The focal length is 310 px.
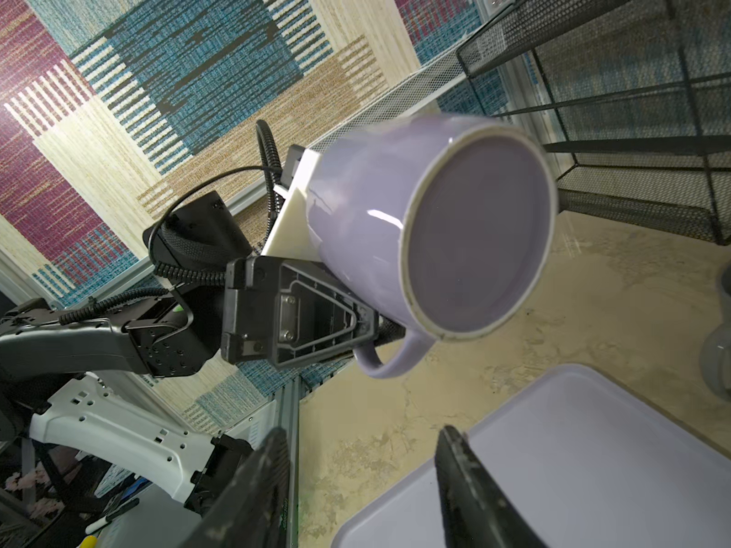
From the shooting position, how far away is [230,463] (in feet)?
1.377

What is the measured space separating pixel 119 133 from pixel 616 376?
32.91 inches

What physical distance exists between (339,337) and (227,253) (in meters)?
0.137

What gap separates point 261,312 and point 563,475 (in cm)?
33.3

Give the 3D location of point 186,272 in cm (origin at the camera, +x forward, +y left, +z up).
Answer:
(25.0, 14.6, 0.1)

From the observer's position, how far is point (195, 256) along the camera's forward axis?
0.245 meters

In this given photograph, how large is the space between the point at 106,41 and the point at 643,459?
0.896 metres

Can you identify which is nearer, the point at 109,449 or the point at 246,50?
the point at 109,449

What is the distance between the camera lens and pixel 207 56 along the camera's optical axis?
54.1 centimetres

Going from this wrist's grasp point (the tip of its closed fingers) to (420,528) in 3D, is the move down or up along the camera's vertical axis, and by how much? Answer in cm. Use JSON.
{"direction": "down", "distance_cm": 21.7}

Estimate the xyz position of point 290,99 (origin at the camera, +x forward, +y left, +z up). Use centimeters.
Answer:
(58.5, 14.4, 31.3)

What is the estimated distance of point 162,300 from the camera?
1.000ft

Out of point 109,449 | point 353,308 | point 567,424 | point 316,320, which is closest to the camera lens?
point 353,308

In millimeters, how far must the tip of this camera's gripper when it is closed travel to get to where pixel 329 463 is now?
470

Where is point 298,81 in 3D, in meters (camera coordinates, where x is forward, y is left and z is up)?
(0.579, 0.127, 0.341)

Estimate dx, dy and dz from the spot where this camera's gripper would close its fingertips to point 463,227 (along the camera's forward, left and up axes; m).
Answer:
(0.013, -0.036, 0.064)

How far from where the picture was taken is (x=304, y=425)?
1.969ft

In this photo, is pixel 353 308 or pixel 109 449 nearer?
pixel 353 308

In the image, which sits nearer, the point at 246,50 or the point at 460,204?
the point at 460,204

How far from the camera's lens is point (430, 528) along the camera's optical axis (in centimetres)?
34.4

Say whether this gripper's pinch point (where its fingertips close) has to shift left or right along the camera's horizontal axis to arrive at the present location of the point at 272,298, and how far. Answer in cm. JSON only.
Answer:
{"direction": "left", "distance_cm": 5.9}

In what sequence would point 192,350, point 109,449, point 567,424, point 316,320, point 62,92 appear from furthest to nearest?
point 62,92
point 109,449
point 567,424
point 192,350
point 316,320

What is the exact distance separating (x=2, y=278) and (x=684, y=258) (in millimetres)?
1120

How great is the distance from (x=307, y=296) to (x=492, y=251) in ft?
0.398

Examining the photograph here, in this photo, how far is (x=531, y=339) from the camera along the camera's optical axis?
466 mm

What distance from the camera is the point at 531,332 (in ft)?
1.562

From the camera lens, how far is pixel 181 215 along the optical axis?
23.8 cm
